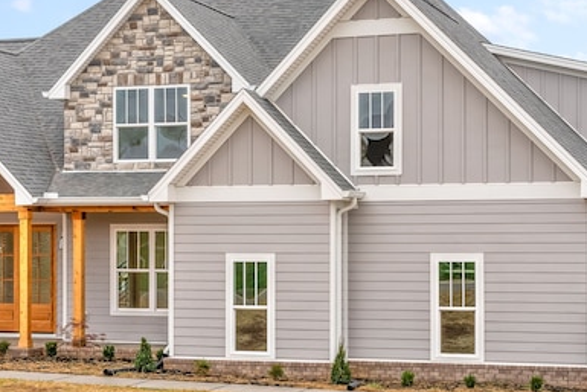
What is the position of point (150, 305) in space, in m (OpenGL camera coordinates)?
(-2.90, -2.22, -25.04)

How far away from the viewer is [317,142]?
22.5 metres

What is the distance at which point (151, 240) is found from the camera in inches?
988

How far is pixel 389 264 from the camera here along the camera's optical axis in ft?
71.5

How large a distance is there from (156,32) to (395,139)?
547 cm

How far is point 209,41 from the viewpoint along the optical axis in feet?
78.1

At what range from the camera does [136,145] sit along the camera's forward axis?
24.7 meters

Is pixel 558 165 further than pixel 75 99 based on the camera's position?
No

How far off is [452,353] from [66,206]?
26.1 ft

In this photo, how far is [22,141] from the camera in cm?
2513

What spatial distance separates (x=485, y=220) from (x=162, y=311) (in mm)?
7193

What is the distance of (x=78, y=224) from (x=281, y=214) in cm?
484

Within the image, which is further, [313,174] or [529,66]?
[529,66]

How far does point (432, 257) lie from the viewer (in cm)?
2155

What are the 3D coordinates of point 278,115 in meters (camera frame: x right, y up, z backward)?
(-0.27, 1.45, -22.27)

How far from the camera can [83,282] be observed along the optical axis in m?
24.3

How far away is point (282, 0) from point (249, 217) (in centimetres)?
801

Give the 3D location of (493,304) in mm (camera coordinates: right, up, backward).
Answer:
(3387, -1836, -21168)

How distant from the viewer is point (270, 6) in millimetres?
28017

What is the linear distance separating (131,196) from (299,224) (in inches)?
151
